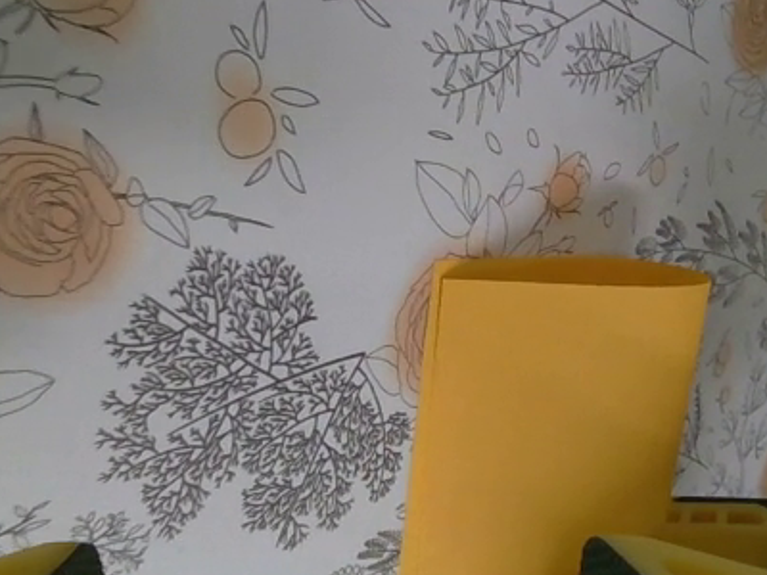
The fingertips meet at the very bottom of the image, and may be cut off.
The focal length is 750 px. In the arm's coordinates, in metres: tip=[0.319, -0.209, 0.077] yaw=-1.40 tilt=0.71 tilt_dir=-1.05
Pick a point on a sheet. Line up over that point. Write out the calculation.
Sheet: pixel (551, 432)
Where the gripper would land: (130, 425)
Error right in the image ≈ 0.106 m
Error up in the image ≈ -0.024 m
Image right, in the arm's axes = (cos(yaw), sin(yaw)) = (cos(-1.40), sin(-1.40)) = (0.170, -0.985)
Image up, in the arm's axes = (-sin(yaw), cos(yaw)) = (0.985, 0.170)
Move = error right * image right + error up * image up = 0.106 * (0.170, -0.985) + (-0.024) * (0.985, 0.170) = (-0.006, -0.108) m
Goal = tip + move = (0.319, -0.209) + (-0.006, -0.108) = (0.313, -0.317) m
Length of the move = sqrt((-0.006)^2 + (-0.108)^2) = 0.108 m
Lined up already (within 0.02 m)? 0.108 >= 0.02, so no
